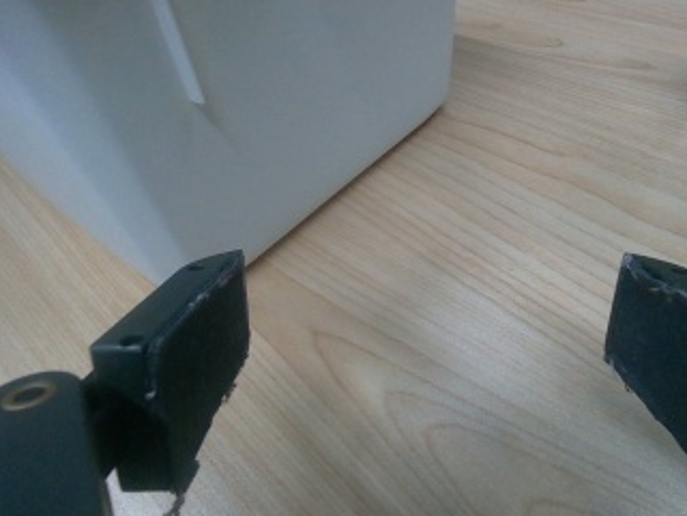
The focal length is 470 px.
depth of pixel 582,41
Roughly 255mm.
depth of pixel 638,125
Roughly 200mm.
depth of pixel 638,385
Roughly 82mm.
depth of pixel 484,469
Roughly 116mm.
depth of pixel 366,379
Roughly 137mm.
depth of pixel 408,44
Roughly 177mm.
Depth of pixel 327,308 from the viewer?
Roughly 155mm.
